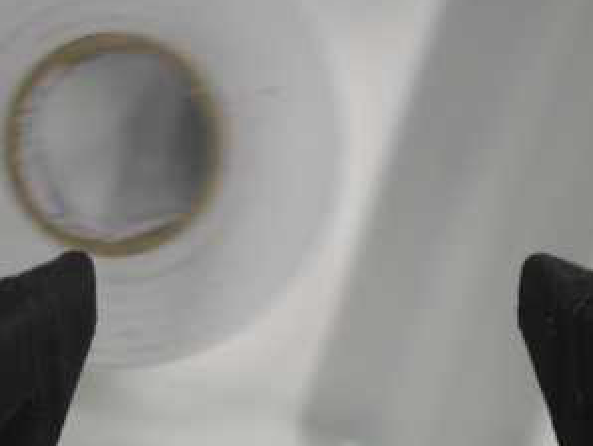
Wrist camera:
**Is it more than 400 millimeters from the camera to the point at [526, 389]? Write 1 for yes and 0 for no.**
0

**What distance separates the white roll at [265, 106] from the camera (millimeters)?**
210 millimeters

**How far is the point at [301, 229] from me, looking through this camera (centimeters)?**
21.5 centimeters

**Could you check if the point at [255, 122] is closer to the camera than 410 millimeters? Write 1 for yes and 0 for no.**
1

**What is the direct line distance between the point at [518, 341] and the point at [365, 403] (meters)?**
0.040 meters

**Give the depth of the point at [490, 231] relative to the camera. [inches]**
8.9 inches

